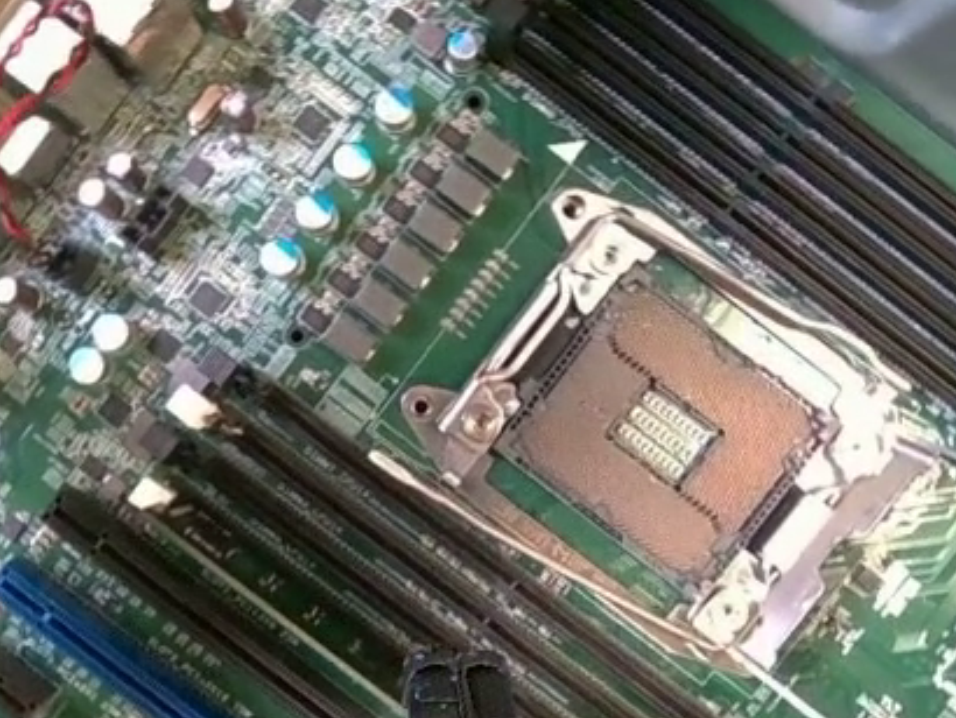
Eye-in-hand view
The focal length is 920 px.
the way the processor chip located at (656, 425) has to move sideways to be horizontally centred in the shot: left.
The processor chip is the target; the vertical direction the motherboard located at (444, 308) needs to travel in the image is down.
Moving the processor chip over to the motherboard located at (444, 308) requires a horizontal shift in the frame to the left.
